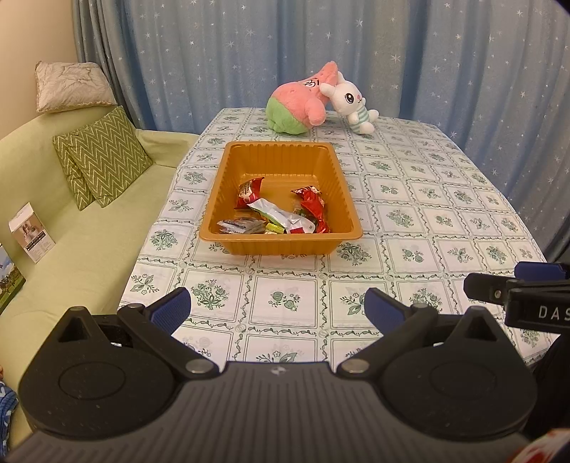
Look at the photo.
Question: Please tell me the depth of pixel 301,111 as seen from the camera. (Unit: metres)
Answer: 0.615

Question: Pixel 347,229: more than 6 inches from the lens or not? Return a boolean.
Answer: true

